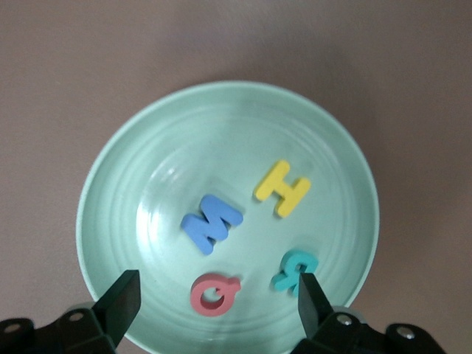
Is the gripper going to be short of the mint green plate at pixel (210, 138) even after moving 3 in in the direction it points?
No.
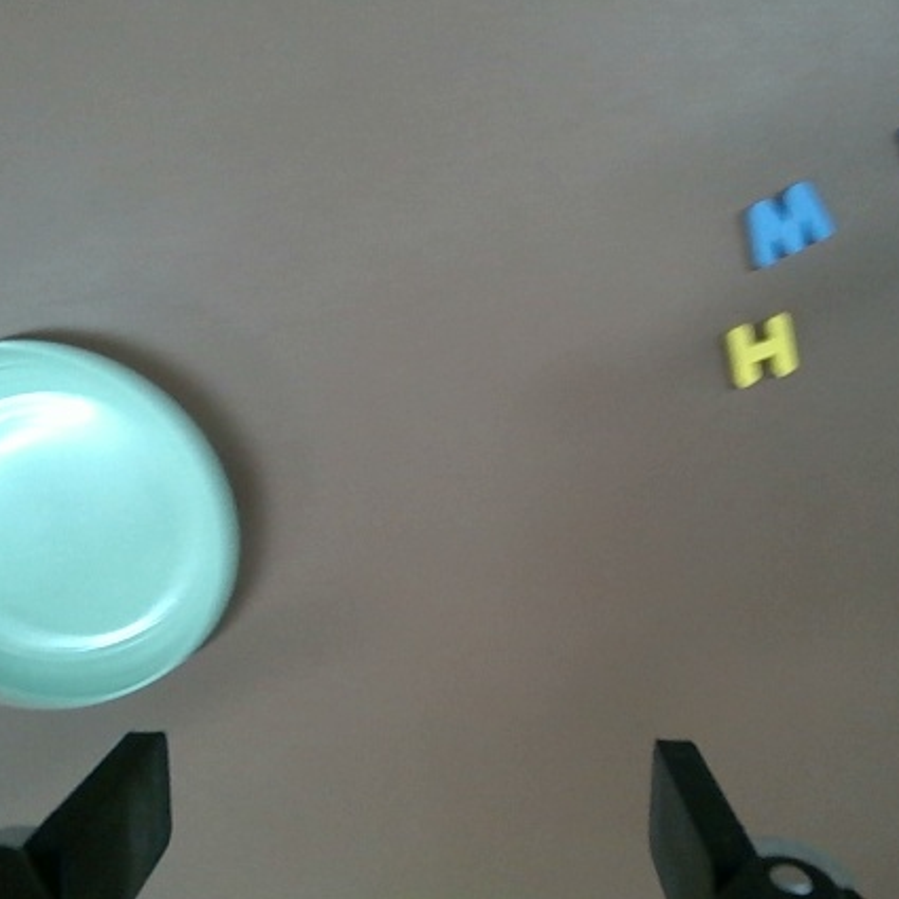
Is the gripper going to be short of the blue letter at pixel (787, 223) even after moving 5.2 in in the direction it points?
Yes.
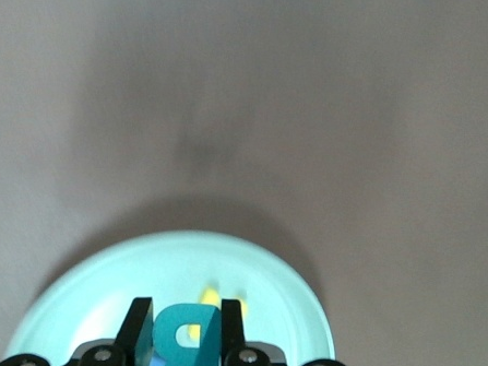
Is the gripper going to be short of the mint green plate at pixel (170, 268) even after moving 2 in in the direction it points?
Yes.
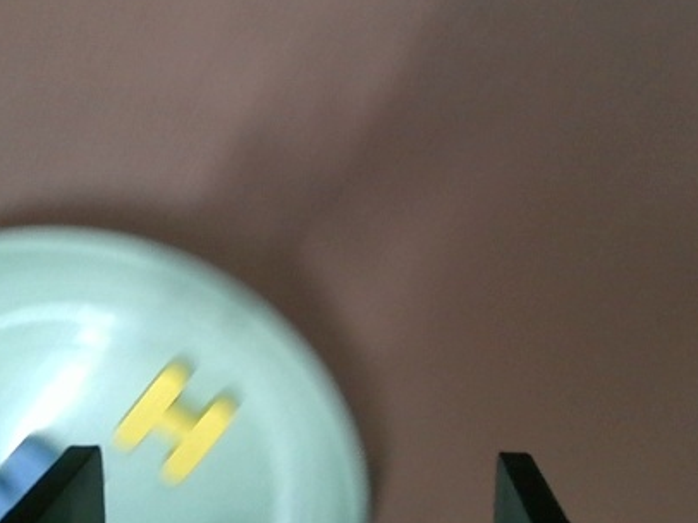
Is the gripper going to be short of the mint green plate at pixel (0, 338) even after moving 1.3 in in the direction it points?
Yes.
